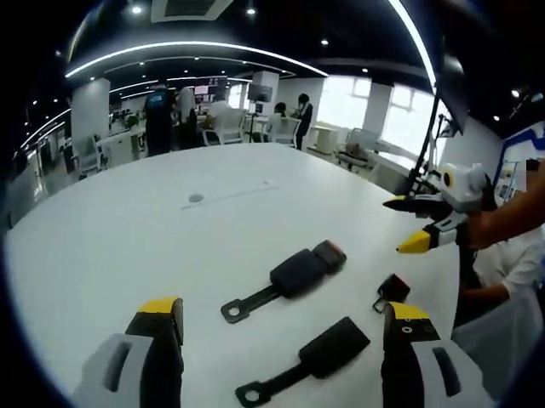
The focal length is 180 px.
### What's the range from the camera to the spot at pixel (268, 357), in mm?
165mm.

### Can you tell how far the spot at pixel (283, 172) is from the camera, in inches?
27.9in.

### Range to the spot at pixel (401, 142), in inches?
134.7in.

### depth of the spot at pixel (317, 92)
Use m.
4.788m.

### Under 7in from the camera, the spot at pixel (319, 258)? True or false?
False.

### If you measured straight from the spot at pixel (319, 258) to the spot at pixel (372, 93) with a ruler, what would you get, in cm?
533.0cm.

